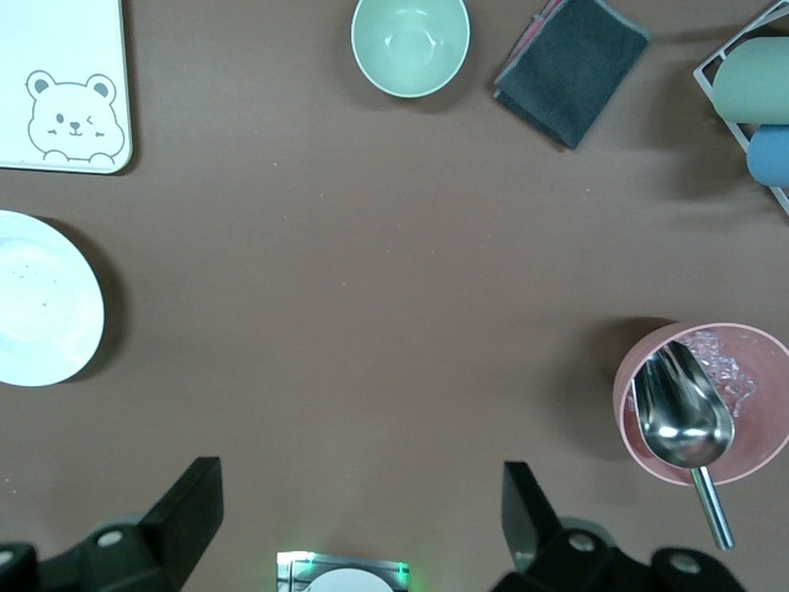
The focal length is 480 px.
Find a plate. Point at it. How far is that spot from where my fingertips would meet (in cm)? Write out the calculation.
Where the fingertips would meet: pixel (366, 471), depth ≈ 16.4 cm
Plate: pixel (51, 292), depth ≈ 61.2 cm
Forward = object depth − fingertip depth = 61.2 − 16.4 = 44.8 cm
Right of the fingertips ≈ -43.8 cm
Down from the fingertips ≈ -6.6 cm
Distance = √(forward² + right² + down²) = √(44.8² + (-43.8)² + (-6.6)²) = 63.0 cm
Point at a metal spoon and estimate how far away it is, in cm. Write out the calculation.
Pixel: (686, 422)
Edge pixels: (672, 464), (732, 424)
Span in the image = √((732 − 672)² + (464 − 424)²) = 72 px
Physical span ≈ 8.0 cm
Distance = focal length × physical span ÷ span in the image = 480 × 8.0 ÷ 72 = 53.3 cm
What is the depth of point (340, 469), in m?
0.67
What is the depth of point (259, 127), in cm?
56.0
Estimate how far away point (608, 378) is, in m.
0.62
